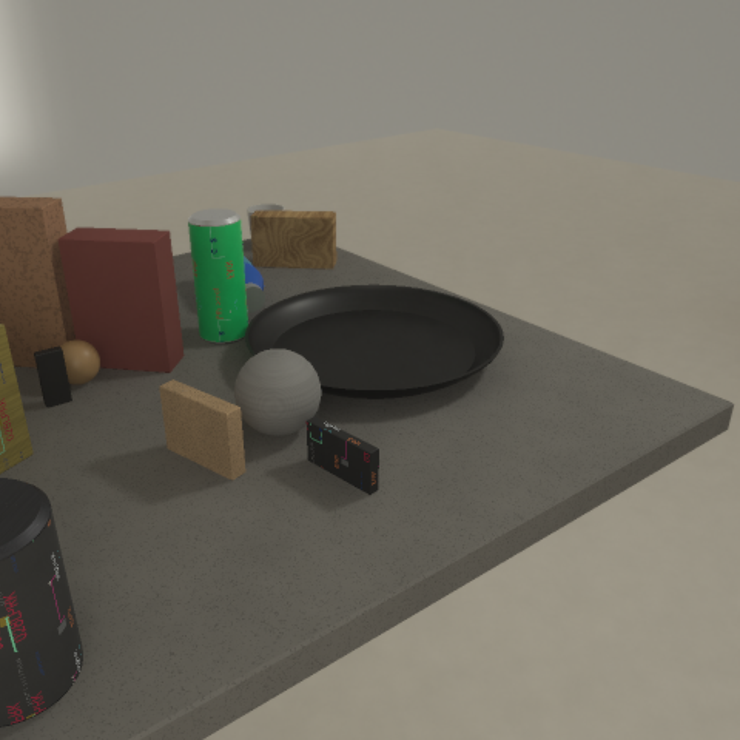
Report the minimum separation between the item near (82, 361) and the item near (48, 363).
0.010 metres
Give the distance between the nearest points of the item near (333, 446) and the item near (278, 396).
0.017 metres
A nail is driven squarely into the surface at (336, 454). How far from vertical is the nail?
90 deg
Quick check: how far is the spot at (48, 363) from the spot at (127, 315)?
0.090 metres
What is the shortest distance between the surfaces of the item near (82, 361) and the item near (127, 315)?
0.010 metres
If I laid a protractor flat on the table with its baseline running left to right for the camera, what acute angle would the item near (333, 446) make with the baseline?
43 deg
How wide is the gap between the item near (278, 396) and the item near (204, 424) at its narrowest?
0.028 metres
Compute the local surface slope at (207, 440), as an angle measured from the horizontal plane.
90 deg
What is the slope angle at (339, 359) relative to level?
0 deg
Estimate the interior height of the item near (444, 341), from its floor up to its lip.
0.021 metres
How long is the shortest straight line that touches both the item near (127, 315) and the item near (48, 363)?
0.062 metres
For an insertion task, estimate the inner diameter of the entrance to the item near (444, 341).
0.250 metres
